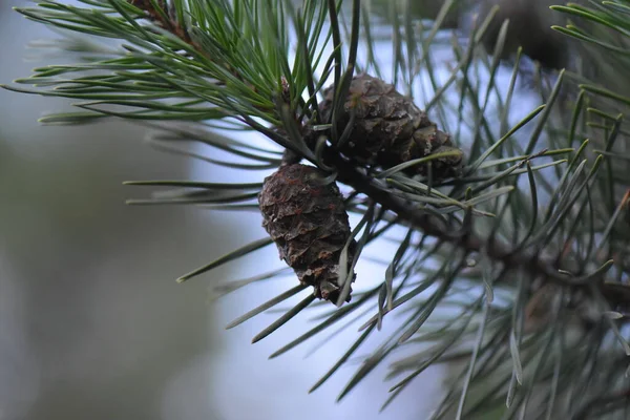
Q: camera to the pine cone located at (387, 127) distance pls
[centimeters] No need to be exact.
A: Looks like 27 cm.
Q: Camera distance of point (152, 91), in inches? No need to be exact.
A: Estimated at 11 in.
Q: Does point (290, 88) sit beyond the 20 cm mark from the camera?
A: yes
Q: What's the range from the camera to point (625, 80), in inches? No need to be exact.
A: Maybe 14 in.
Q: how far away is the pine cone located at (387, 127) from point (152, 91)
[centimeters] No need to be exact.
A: Roughly 7 cm in a straight line.
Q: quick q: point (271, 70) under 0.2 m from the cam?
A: no
